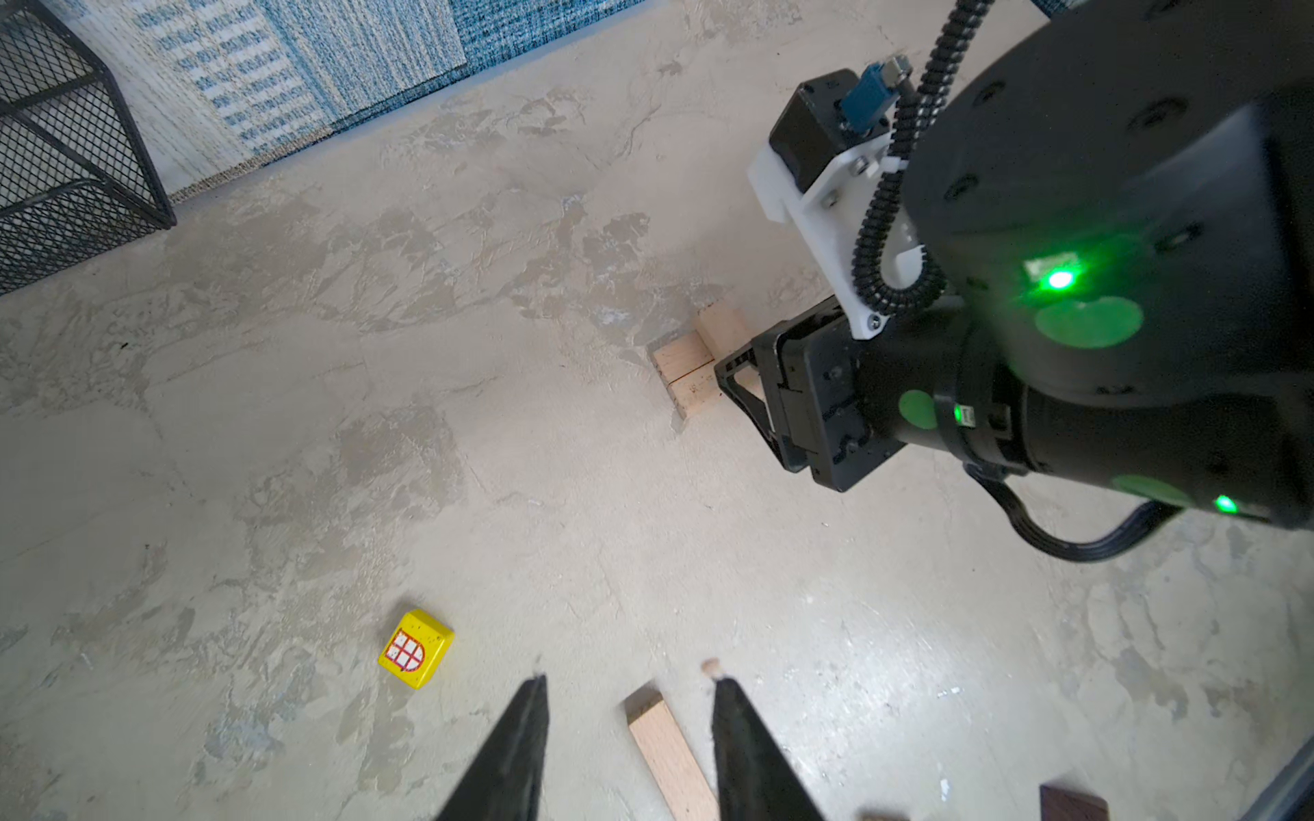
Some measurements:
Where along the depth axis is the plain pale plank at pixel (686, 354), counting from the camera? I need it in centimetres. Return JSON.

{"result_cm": 33.0}

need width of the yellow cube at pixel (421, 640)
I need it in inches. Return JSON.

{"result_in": 1.2}

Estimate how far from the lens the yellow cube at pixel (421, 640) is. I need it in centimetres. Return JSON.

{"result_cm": 26.9}

